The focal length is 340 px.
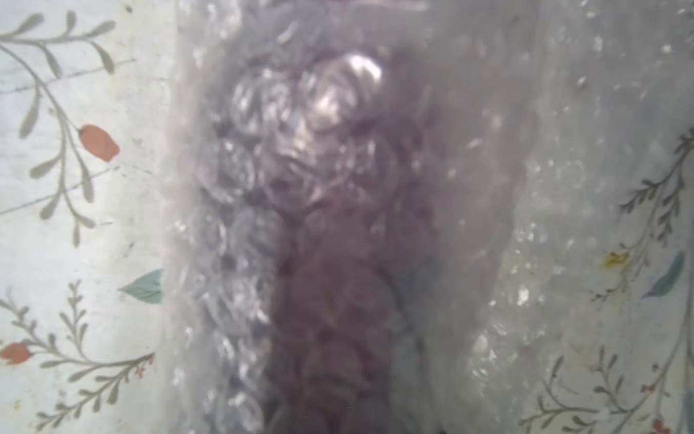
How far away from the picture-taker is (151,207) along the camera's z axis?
99 mm

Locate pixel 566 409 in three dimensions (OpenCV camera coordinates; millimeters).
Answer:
(97, 81, 163)

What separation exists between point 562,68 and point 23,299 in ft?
0.648

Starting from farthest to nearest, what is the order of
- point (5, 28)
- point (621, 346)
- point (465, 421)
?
point (621, 346), point (465, 421), point (5, 28)

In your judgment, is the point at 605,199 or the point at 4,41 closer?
the point at 4,41

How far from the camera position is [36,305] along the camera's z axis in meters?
0.090

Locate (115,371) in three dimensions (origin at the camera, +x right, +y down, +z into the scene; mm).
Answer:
(-73, 45, 99)

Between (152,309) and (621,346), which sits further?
(621,346)

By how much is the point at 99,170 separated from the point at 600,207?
0.189 m

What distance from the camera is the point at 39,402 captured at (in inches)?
3.63

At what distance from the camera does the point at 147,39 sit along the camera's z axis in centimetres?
9.5

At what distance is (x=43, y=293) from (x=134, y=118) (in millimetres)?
55

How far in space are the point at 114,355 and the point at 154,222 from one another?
0.134ft

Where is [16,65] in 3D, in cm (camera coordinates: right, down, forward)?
(-8.9, -3.8, 8.5)

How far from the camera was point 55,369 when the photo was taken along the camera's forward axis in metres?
0.093

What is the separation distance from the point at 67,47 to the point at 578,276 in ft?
0.655

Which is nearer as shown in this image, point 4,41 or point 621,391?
point 4,41

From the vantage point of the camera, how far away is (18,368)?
90 millimetres

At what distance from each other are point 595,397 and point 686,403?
0.204 ft

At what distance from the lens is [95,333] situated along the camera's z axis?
0.315 ft

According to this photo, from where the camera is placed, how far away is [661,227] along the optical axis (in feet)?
0.562

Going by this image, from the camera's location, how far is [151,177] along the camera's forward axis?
0.098 metres

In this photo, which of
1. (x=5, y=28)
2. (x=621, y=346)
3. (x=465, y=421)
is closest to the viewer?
(x=5, y=28)
